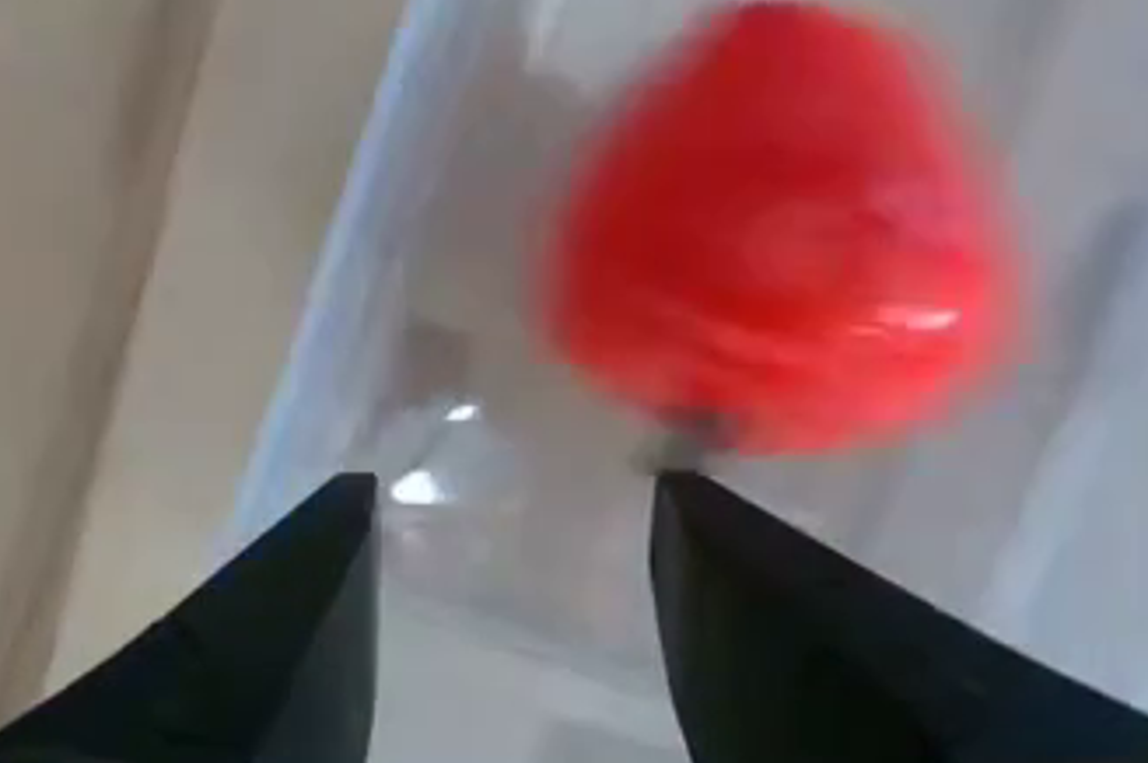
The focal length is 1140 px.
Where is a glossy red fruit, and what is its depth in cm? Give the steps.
Pixel: (778, 257)
Endpoints: (710, 427), (894, 38)
Size in pixels = sqrt((894 - 710)**2 + (427 - 38)**2) = 430 px
Real size ~ 5.9 cm
Depth = focal length * real size / size in pixels = 1140 * 5.9 / 430 = 15.6 cm
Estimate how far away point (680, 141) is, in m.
0.15
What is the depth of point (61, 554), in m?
0.20
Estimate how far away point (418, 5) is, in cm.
18.5
